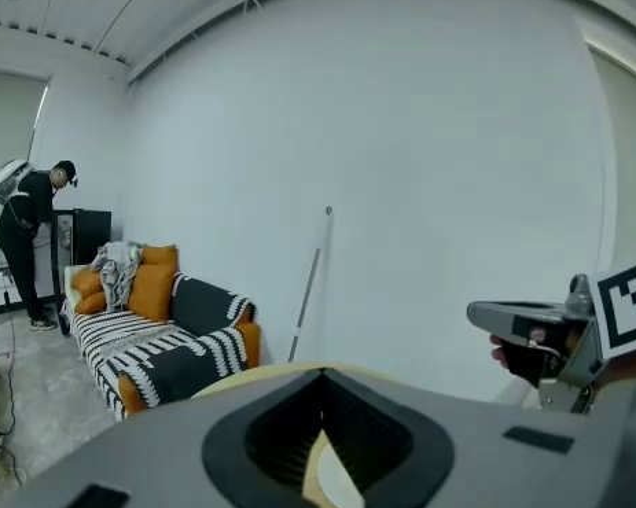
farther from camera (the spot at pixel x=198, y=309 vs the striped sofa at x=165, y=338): spot at pixel x=198, y=309
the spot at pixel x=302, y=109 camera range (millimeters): 878
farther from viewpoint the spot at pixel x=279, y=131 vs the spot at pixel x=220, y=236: spot at pixel x=220, y=236
